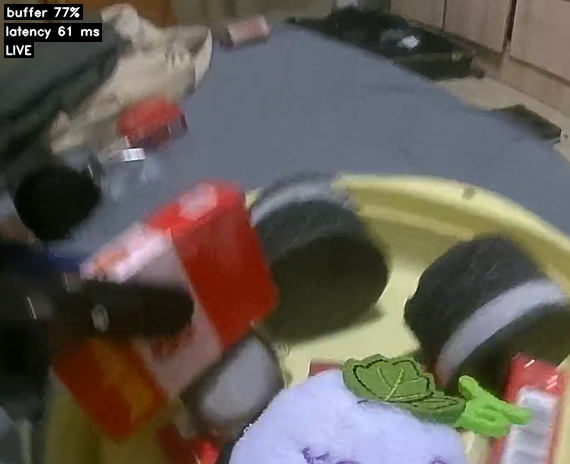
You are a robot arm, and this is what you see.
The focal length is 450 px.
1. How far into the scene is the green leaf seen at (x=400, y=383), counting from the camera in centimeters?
10.0
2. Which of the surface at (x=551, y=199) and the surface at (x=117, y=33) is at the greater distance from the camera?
surface at (x=117, y=33)
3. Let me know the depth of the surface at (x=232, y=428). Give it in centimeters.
16.7
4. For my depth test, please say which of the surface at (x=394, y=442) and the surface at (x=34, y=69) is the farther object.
surface at (x=34, y=69)
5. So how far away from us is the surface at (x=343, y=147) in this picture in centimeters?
39.4
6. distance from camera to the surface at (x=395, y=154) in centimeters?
37.8
